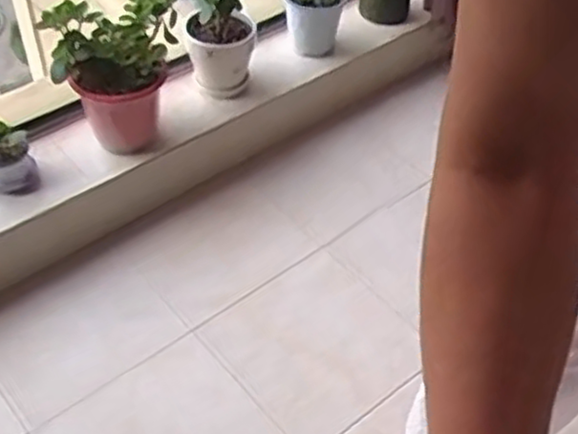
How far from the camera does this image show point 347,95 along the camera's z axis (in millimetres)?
1633

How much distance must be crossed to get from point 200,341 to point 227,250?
0.19 metres

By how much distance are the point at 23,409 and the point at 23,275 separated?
248mm

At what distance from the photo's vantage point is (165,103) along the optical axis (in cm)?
143.2

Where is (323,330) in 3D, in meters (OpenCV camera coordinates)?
(0.058, 0.191, 1.273)

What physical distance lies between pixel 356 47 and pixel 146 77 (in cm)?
54.8

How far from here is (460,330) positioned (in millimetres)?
357

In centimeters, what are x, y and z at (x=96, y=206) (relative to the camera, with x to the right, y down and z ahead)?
(-33.6, -1.9, 132.0)

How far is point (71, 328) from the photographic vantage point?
4.041 feet

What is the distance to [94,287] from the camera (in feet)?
4.27

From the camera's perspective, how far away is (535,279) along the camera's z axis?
36.2 cm

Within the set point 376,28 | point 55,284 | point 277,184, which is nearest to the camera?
point 55,284

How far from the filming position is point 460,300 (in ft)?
1.17

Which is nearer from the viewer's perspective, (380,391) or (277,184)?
(380,391)

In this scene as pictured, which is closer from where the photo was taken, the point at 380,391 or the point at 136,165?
the point at 380,391

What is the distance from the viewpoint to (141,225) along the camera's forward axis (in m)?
1.39

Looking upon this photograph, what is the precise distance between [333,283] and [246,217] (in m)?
0.21

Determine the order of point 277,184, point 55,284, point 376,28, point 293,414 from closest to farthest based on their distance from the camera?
point 293,414, point 55,284, point 277,184, point 376,28

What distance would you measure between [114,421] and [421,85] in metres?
1.02

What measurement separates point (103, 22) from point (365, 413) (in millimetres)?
742

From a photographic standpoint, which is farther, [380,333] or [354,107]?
[354,107]

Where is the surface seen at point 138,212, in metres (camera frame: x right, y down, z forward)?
(-0.277, -0.008, 1.388)

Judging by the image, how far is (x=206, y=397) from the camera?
1169 millimetres
